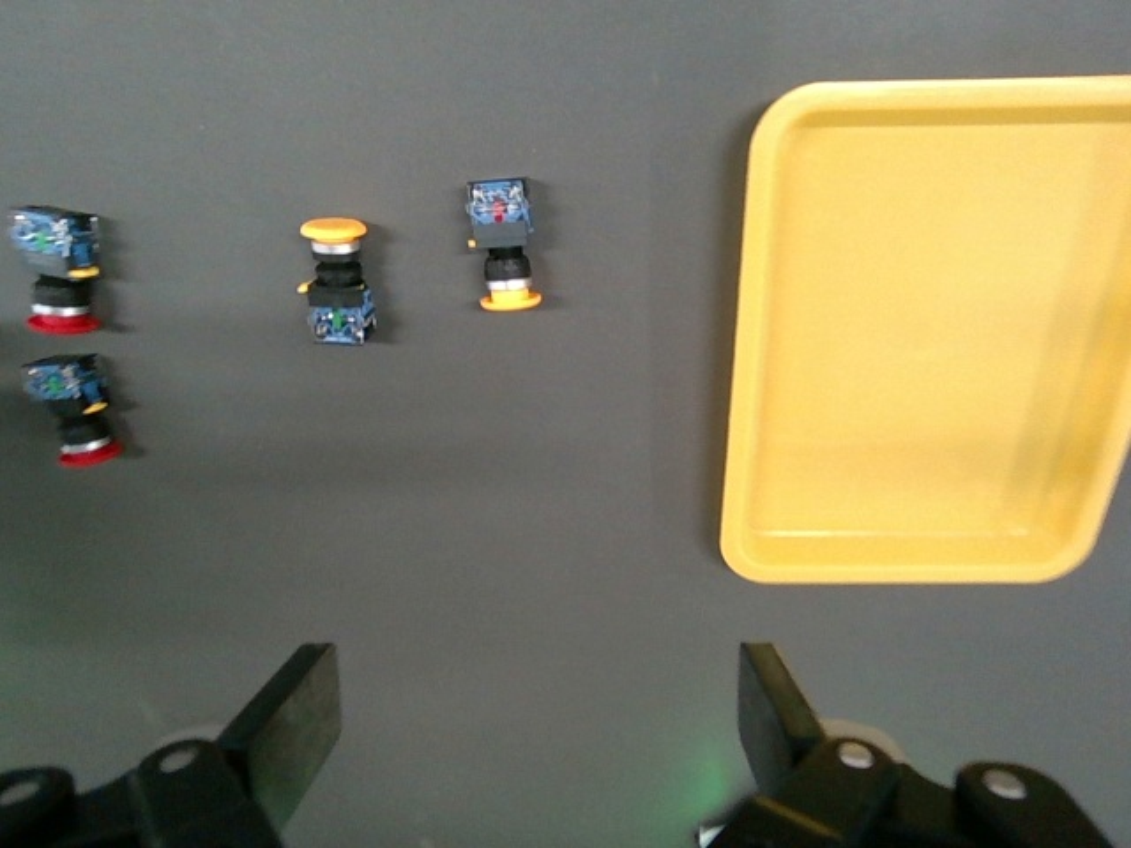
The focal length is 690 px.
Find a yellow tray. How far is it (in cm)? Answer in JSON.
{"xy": [932, 389], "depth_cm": 46.6}
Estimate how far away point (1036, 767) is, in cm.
60.7
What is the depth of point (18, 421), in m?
0.508
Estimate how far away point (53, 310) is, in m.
0.444
